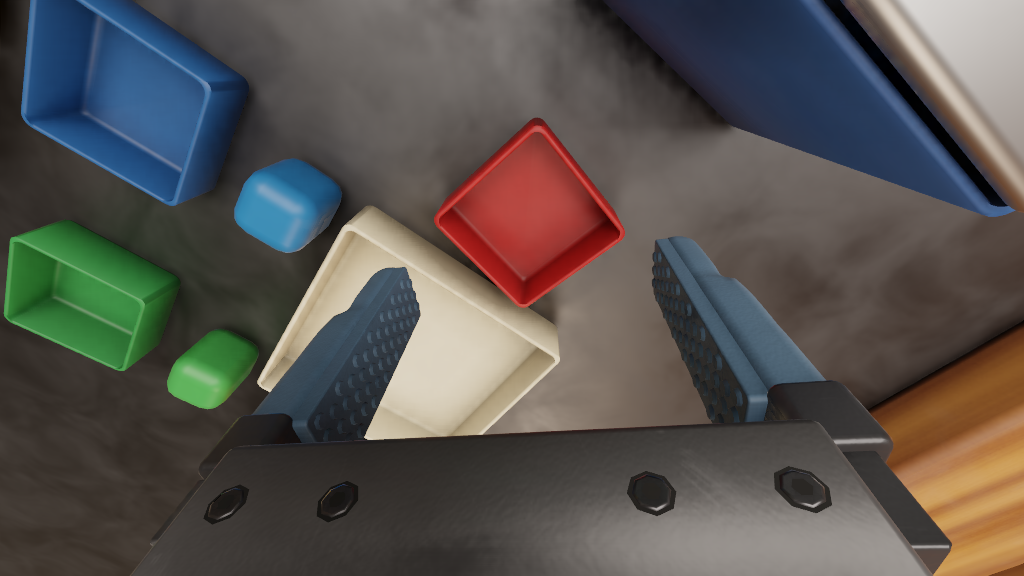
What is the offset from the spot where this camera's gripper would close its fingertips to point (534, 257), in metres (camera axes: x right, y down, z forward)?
(0.008, -0.015, 0.116)

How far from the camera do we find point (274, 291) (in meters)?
0.261

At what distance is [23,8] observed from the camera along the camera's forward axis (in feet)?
0.617

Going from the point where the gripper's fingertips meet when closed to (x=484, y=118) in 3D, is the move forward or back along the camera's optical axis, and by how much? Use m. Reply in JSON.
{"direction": "forward", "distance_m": 0.082}

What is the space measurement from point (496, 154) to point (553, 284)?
72 mm

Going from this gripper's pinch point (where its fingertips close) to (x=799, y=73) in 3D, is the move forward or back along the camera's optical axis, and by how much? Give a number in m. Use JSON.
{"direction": "back", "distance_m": 0.027}

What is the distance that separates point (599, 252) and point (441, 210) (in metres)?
0.082

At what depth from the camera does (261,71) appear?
0.646 ft

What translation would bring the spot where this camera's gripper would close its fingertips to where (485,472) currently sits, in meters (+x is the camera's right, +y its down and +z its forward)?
(-0.008, 0.024, -0.074)

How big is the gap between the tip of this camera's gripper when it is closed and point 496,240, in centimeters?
11.5

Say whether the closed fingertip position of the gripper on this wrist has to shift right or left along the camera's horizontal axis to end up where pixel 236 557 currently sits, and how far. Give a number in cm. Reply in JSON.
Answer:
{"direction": "left", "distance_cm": 3.4}

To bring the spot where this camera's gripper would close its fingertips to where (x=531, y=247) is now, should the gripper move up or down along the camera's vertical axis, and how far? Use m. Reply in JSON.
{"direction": "up", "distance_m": 0.021}

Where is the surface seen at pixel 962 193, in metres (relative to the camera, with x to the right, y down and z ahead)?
(0.095, -0.020, 0.085)

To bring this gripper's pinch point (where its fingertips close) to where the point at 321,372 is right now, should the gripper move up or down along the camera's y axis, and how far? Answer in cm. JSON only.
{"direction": "down", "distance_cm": 2.0}

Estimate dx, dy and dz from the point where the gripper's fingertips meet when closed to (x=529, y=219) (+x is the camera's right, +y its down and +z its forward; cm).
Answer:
(0.5, -3.6, 10.4)

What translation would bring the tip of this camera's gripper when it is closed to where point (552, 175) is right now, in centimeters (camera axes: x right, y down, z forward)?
(1.6, -5.7, 9.1)

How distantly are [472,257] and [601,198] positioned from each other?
2.80 inches

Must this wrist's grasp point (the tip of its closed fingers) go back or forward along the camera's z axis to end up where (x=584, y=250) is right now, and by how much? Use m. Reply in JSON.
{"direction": "forward", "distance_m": 0.095}

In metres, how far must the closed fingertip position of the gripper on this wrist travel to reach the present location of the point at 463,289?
0.106

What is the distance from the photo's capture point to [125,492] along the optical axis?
38.4 centimetres
